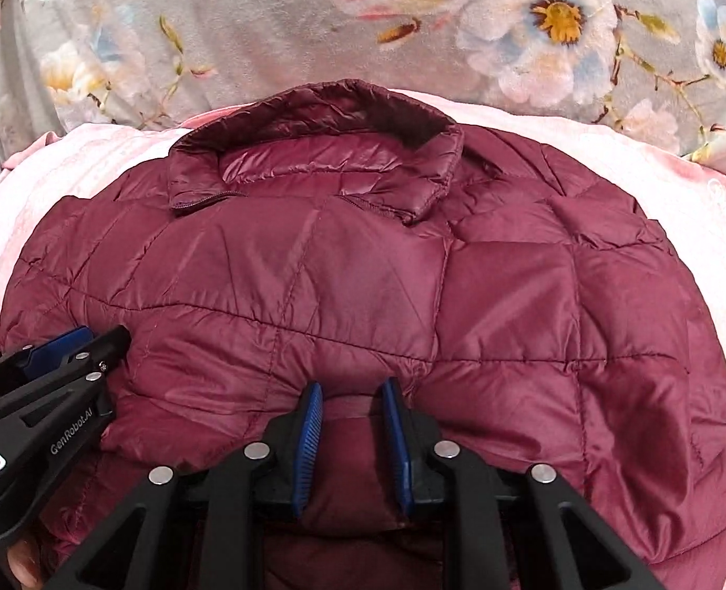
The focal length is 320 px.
The z-distance from the camera to the surface at column 378, row 260 is 5.3 inches.
The z-distance from the camera to the surface at column 323, row 236 is 5.5 inches.
The z-distance from the camera to the surface at column 506, row 334 is 4.6 inches.
The z-distance from the camera to the surface at column 274, row 373 is 4.7 inches.
The z-distance from the camera to the surface at column 105, row 228 is 7.9 inches.
